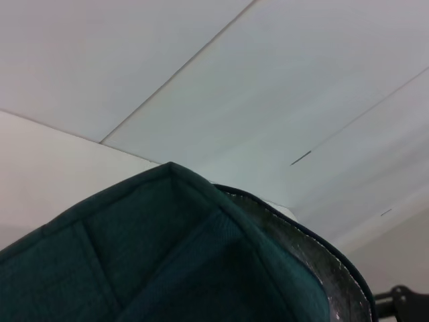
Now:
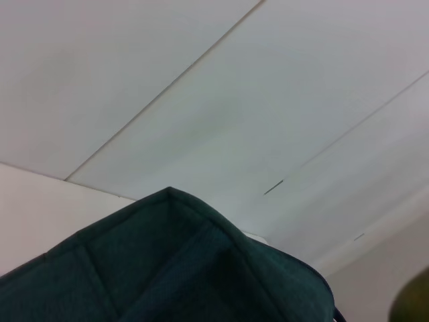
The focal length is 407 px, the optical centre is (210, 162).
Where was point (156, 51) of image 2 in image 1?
[189, 14]
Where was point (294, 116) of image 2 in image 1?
[325, 84]
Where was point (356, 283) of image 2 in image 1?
[381, 259]
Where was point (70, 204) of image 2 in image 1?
[105, 166]
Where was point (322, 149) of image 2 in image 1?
[352, 120]
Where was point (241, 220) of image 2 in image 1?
[267, 190]
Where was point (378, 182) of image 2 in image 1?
[409, 156]
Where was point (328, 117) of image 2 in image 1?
[360, 86]
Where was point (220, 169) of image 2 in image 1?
[248, 137]
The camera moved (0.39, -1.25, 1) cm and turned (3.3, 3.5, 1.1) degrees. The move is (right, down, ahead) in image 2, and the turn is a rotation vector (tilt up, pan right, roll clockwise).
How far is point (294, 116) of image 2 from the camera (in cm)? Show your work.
Same point in image 1: (325, 84)
Lens distortion: small
With the camera's turn undone = (325, 84) rotated by (-3.3, -3.5, -1.1) degrees = (296, 107)
Disparity in y = 107 - 116 = -9 px, too small to triangulate
Estimated depth ~ 56.1 cm
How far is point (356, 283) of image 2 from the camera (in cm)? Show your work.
Same point in image 1: (381, 259)
Lens distortion: small
With the camera's turn undone = (381, 259) rotated by (-3.3, -3.5, -1.1) degrees = (357, 278)
Disparity in y = 278 - 283 = -5 px, too small to triangulate
Estimated depth ~ 145.1 cm
